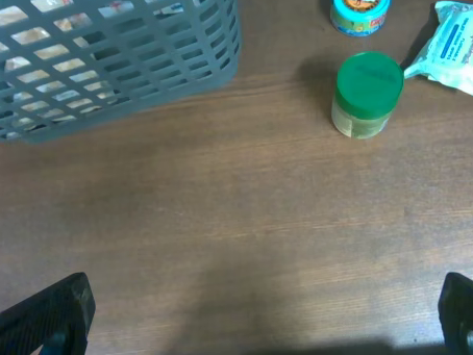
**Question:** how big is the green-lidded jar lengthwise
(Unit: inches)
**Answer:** About 3.8 inches

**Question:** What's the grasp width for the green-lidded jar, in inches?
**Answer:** About 2.4 inches

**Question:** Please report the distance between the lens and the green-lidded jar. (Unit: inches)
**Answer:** About 13.2 inches

